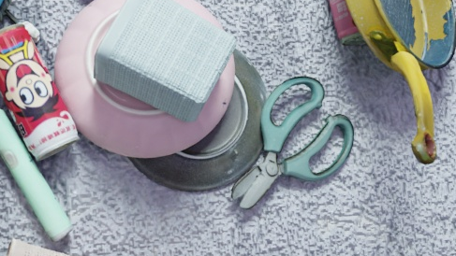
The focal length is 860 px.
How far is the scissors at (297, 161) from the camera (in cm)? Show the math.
Edges: (296, 77), (247, 209)
Physical span parallel to the image plane ≈ 15.3 cm
Span in the image = √((296 − 247)² + (209 − 77)²) = 141 px
Depth = focal length × physical span / span in the image = 860 × 15.3 / 141 = 93.3 cm
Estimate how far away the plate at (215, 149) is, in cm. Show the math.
Edges: (258, 72), (152, 181)
Physical span parallel to the image plane ≈ 16.3 cm
Span in the image = √((258 − 152)² + (181 − 72)²) = 152 px
Depth = focal length × physical span / span in the image = 860 × 16.3 / 152 = 92.2 cm
